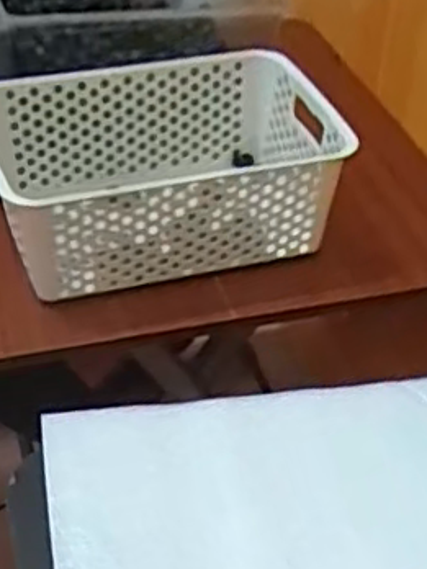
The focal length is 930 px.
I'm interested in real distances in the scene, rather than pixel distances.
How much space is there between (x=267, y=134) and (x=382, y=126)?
0.16 metres

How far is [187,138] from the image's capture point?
988 millimetres

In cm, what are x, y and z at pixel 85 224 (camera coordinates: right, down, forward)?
(-10.5, -4.8, 78.2)

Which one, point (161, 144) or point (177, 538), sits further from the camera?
point (161, 144)

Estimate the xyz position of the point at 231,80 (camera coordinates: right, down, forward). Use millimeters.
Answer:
(18, -201, 969)

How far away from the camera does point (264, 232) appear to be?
2.814 ft

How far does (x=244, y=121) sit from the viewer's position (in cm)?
99.0

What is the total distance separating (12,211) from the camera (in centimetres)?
78.9

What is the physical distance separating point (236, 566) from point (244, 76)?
0.68 metres

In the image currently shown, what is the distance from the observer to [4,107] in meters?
0.92

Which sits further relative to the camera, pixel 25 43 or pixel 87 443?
pixel 25 43

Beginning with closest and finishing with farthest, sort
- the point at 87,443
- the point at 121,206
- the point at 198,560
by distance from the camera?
1. the point at 198,560
2. the point at 87,443
3. the point at 121,206

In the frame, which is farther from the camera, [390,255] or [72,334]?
[390,255]

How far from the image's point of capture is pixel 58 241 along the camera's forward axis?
78.5 cm

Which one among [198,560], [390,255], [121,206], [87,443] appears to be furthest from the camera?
[390,255]

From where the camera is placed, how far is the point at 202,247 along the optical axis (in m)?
0.84

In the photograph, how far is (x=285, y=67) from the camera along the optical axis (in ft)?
3.12

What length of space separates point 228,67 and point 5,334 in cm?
36.1

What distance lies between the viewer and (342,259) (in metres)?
0.88

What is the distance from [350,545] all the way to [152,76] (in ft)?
2.16

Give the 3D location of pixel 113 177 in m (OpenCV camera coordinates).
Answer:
(-0.104, -0.110, 0.994)

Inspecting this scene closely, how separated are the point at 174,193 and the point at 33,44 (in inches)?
11.00

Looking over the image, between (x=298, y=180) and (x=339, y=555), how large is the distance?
50.4 centimetres
